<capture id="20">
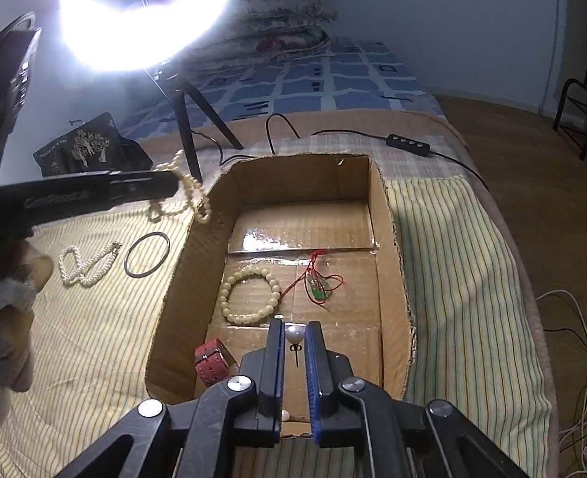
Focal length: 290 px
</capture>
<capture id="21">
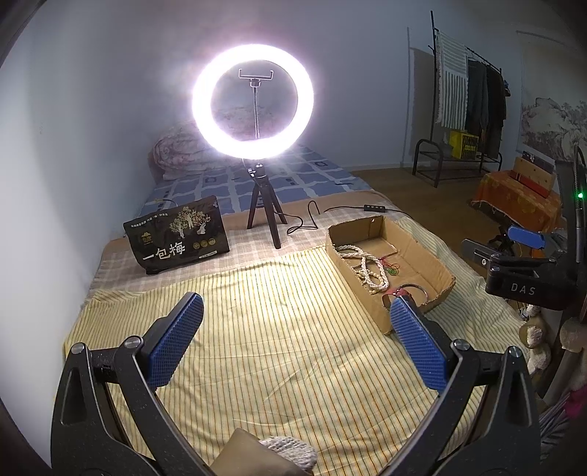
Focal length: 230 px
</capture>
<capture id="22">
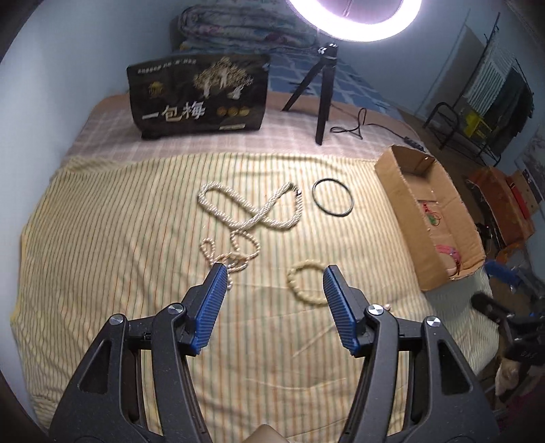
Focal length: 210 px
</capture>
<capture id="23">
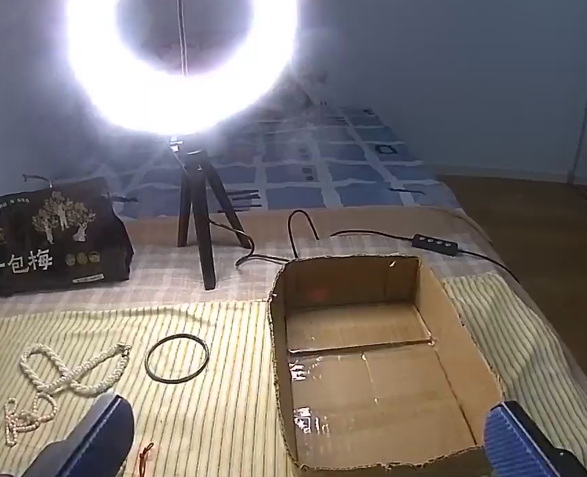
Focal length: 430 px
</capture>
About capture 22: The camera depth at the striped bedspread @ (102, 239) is 0.206 m.
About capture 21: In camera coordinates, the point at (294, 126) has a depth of 0.465 m.
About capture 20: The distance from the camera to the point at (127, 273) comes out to 0.317 m.
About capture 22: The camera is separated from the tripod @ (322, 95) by 0.345 m.
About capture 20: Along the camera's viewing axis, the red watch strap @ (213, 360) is 0.167 m out.
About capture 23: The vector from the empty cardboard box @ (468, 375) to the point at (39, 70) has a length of 1.199 m.
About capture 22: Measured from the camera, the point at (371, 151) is 0.419 m away.
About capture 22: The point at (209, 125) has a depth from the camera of 0.335 m.
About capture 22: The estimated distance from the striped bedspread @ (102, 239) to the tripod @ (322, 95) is 0.431 m.
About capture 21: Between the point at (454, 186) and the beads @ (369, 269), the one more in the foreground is the beads @ (369, 269).
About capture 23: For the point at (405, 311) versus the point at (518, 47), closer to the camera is the point at (405, 311).
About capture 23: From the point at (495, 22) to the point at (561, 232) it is 0.970 m.
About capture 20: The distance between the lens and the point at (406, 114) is 0.502 m.
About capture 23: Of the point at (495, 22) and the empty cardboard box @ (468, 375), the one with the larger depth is the point at (495, 22).
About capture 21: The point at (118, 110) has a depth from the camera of 0.642 m.
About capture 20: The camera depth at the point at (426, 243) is 0.276 m.
